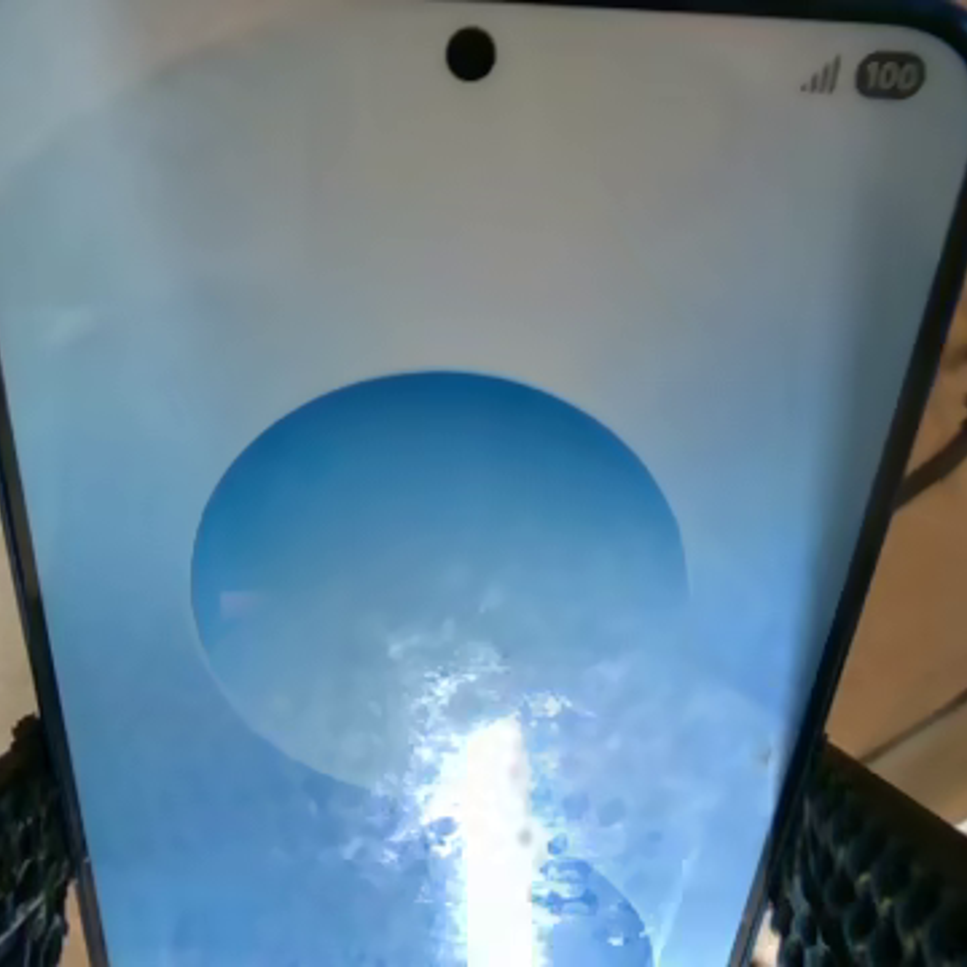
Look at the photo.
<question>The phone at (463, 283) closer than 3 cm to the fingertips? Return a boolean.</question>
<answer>false</answer>
